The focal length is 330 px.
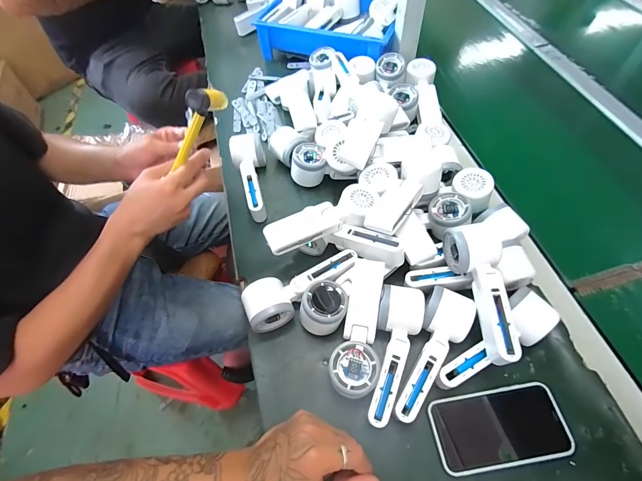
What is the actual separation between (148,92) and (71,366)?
28.07 inches

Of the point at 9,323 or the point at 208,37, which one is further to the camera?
the point at 208,37

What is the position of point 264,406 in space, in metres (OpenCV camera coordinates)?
(-0.070, 0.205, 0.405)

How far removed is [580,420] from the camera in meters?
0.38

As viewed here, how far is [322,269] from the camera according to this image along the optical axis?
452mm

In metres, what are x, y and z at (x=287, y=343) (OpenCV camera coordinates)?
(-0.045, 0.140, 0.442)

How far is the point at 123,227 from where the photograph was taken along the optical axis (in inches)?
17.37

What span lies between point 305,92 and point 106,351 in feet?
2.01

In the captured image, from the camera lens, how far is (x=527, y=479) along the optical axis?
0.35 m

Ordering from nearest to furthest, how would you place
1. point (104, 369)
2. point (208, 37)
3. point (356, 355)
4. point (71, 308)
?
point (356, 355) → point (71, 308) → point (104, 369) → point (208, 37)

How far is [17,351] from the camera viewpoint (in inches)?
15.80

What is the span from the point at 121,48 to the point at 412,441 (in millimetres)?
1244

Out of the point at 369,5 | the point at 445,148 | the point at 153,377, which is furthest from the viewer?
the point at 153,377

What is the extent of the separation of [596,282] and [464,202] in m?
0.22

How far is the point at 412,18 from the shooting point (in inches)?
25.23

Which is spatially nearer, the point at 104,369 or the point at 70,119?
the point at 104,369

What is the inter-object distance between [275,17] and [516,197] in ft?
2.75

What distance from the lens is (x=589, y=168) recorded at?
0.80 metres

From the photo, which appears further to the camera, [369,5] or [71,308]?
[369,5]

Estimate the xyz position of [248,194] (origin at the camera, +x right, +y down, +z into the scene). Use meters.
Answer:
(-0.116, -0.074, 0.530)

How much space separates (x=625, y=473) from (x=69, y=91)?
282.8 centimetres

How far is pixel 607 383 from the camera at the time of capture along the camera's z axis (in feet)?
1.34

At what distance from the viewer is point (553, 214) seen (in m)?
0.90
